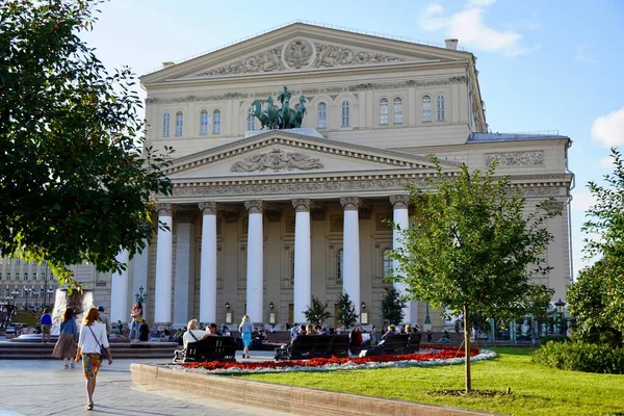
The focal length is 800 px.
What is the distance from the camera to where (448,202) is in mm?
17500

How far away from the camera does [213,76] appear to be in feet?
209

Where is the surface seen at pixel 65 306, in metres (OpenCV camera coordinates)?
(-9.96, 3.96, 32.41)

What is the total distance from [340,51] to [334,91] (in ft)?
10.0

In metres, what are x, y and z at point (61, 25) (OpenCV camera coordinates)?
(-3.81, -2.78, 12.25)

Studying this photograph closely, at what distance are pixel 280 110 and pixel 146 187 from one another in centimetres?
4464

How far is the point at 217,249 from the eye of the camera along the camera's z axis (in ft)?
194

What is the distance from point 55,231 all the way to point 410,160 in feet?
132

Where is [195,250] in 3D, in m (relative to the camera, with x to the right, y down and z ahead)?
(-8.63, 3.11, 59.28)

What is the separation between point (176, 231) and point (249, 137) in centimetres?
1066

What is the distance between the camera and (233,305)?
2299 inches

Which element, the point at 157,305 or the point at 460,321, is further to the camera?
the point at 157,305

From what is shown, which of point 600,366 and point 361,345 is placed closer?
point 600,366

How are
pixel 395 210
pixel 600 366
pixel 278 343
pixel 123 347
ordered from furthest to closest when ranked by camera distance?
1. pixel 395 210
2. pixel 278 343
3. pixel 123 347
4. pixel 600 366

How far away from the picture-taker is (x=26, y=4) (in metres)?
12.5

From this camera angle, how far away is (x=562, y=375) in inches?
756

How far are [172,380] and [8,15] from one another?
29.1 feet

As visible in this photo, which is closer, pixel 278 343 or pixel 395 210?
pixel 278 343

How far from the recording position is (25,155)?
11.0 meters

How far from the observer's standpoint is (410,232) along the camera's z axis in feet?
57.3

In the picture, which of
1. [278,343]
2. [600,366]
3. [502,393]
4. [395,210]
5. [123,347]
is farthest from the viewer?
[395,210]

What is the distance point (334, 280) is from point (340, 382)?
40.3 meters

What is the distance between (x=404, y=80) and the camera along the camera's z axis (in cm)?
5994
